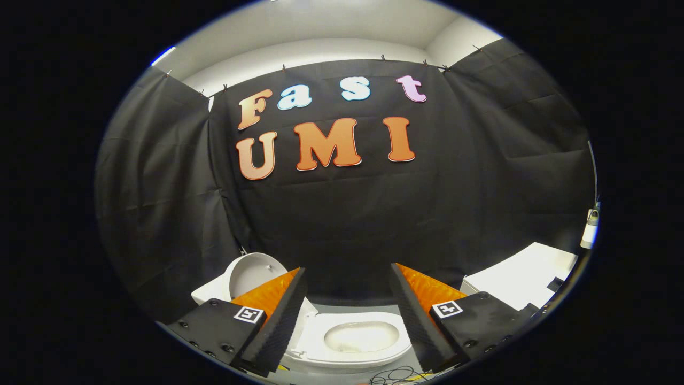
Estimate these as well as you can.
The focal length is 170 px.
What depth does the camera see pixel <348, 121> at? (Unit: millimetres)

Roughly 1004 millimetres from the viewpoint.

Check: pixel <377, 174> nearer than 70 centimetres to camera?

no

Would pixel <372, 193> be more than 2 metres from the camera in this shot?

no

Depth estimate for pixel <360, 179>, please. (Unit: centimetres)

102.5 centimetres from the camera.

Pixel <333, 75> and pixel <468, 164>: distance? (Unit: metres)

Looks like 1.246 metres.

